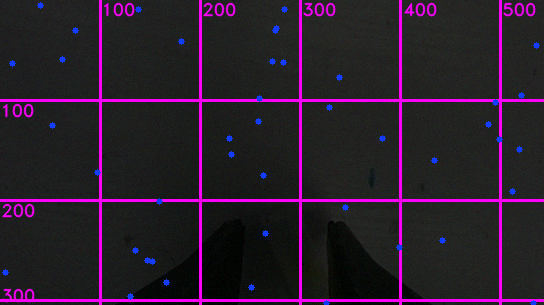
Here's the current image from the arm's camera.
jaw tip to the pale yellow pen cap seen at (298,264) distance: 0.6 inches
